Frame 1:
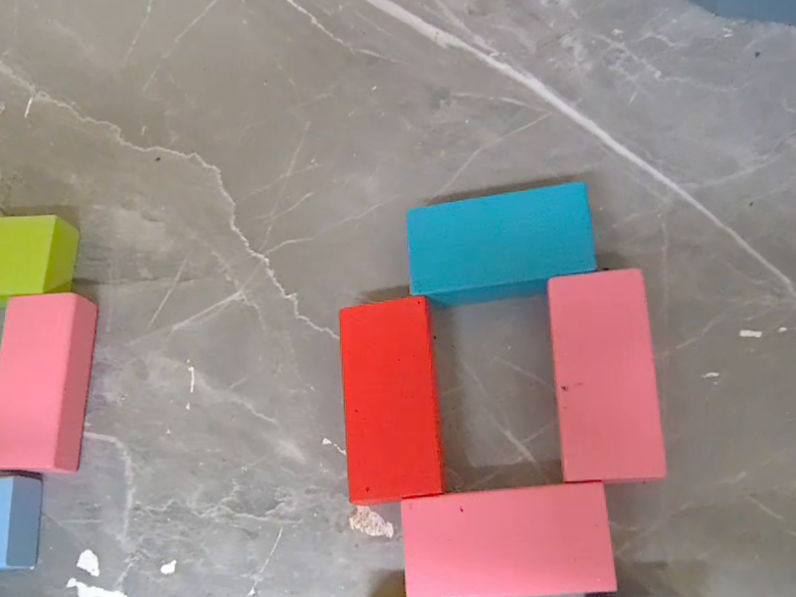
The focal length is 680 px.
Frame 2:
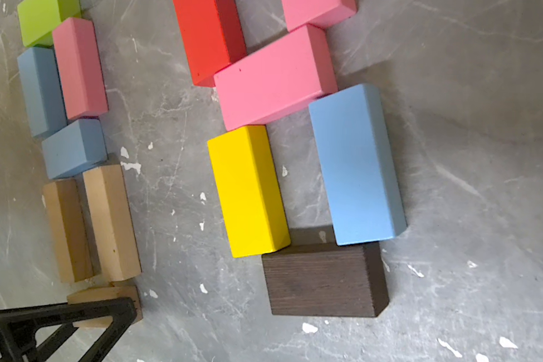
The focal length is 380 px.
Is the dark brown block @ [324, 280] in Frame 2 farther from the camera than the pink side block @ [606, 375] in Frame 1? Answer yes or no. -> No.
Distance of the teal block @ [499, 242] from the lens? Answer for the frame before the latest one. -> 21.9 cm.
